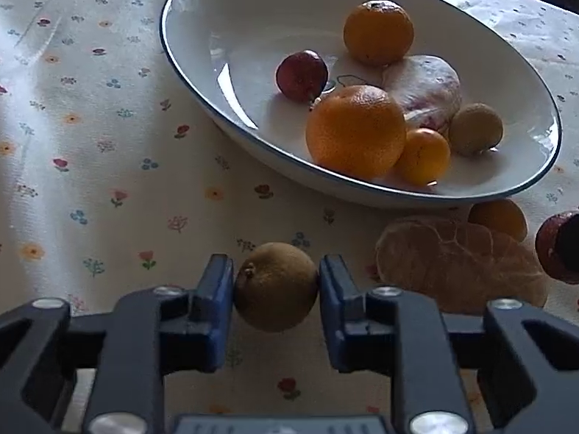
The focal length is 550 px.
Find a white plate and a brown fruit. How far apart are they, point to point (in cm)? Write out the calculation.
White plate: at (238, 17), depth ≈ 29.6 cm
Brown fruit: at (274, 296), depth ≈ 13.4 cm
Difference across the image ≈ 10.8 cm
Depth difference = 29.6 − 13.4 = 16.2 cm
Straight-line distance = √(difference across the image² + depth difference²) = √(10.8² + 16.2²) = 19.5 cm
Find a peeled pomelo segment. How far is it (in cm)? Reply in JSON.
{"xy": [425, 87], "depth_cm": 27.1}
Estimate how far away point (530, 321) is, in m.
0.084
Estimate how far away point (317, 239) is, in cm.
21.3
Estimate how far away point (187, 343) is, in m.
0.095
